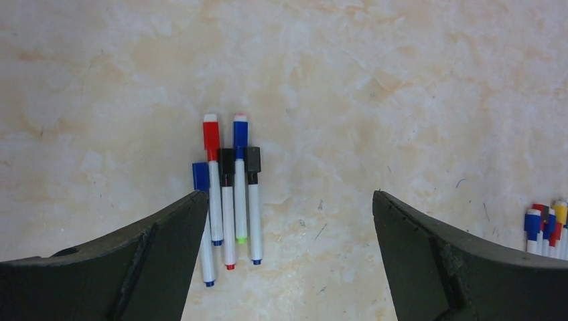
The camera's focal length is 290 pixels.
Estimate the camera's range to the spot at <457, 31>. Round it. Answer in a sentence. I'd say 15 inches.
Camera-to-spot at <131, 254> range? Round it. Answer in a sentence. It's roughly 3 inches from the lens.
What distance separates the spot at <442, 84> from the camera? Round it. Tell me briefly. Roughly 14 inches.
